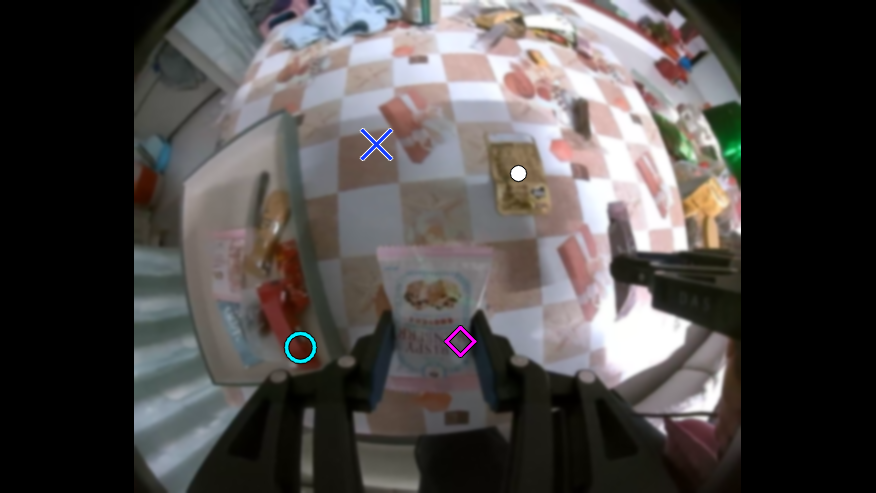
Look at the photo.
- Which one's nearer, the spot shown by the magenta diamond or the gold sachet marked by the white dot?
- the spot shown by the magenta diamond
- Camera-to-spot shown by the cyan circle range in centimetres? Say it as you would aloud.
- nineteen centimetres
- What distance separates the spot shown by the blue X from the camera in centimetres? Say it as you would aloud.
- twenty-two centimetres
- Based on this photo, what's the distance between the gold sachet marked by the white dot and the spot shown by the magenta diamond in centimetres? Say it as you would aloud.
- eighteen centimetres
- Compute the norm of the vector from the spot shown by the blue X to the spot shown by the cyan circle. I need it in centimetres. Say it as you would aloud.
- twenty-two centimetres
